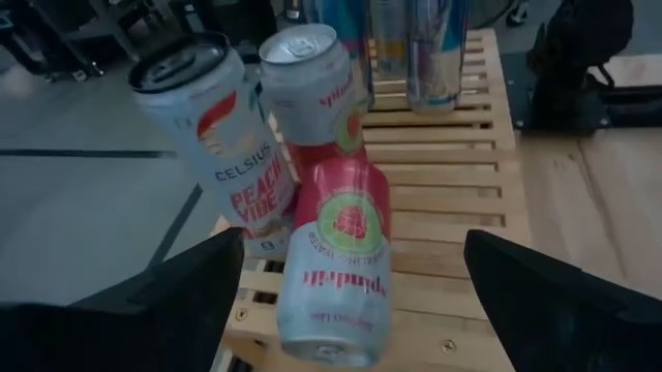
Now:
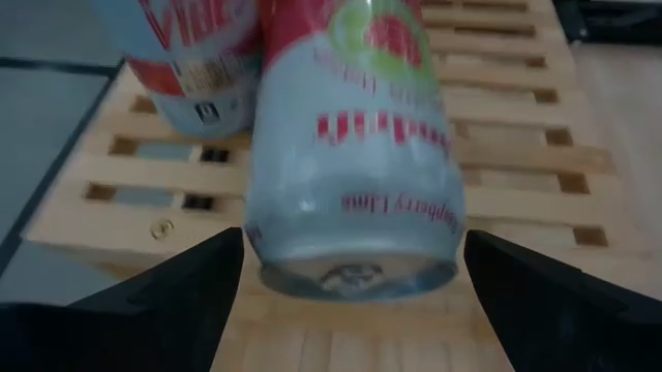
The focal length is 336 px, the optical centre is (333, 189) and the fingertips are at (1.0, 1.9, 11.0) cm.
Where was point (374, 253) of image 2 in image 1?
[332, 341]
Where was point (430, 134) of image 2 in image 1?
[358, 282]
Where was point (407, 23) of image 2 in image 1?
[362, 211]
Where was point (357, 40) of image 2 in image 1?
[329, 228]
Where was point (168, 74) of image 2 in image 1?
[246, 230]
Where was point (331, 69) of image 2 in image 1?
[314, 245]
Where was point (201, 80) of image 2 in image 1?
[262, 232]
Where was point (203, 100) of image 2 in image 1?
[264, 241]
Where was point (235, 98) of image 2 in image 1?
[282, 237]
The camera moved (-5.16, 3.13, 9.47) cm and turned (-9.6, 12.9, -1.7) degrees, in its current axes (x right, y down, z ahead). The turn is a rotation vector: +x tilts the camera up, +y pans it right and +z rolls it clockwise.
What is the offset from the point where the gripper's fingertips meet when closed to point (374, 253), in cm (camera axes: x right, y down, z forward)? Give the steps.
In image 1: (332, 341)
Lens distortion: small
Without the rotation = (332, 341) rotated by (9.6, -12.9, 1.7) degrees = (254, 279)
Disparity in x = 254 - 374 = -120 px
Pixels from centre = 254 - 333 = -79 px
Depth = (focal length * move right - pixels from centre * move ahead) / disparity = (336 * (-5.16) - (-79) * 9.47) / (-120) = (-1733.76 - (-748.13)) / (-120) = -985.63 / (-120) = 8.2 cm
Right of the camera = (x - centre x) * depth / focal length = (374 - 333) * 8.2 / 336 = 1.0 cm
Down from the camera = (y - centre y) * depth / focal length = (253 - 189) * 8.2 / 336 = 1.6 cm
From the fingertips = (right, down, depth) - fingertips = (1.0, 1.6, 8.2) - (1.0, 1.9, 11.0) = (0.0, -0.3, -2.8) cm
Between the fingers? maybe
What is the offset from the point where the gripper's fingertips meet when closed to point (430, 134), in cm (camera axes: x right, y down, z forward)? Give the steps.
In image 1: (358, 282)
Lens distortion: small
Without the rotation = (358, 282) rotated by (9.6, -12.9, 1.7) degrees = (280, 223)
Disparity in x = 280 - 430 = -150 px
Pixels from centre = 280 - 333 = -53 px
Depth = (focal length * move right - pixels from centre * move ahead) / disparity = (336 * (-5.16) - (-53) * 9.47) / (-150) = (-1733.76 - (-501.91)) / (-150) = -1231.85 / (-150) = 8.2 cm
Right of the camera = (x - centre x) * depth / focal length = (430 - 333) * 8.2 / 336 = 2.4 cm
Down from the camera = (y - centre y) * depth / focal length = (134 - 189) * 8.2 / 336 = -1.3 cm
From the fingertips = (right, down, depth) - fingertips = (2.4, -1.3, 8.2) - (1.0, 1.9, 11.0) = (1.4, -3.2, -2.8) cm
Between the fingers? no
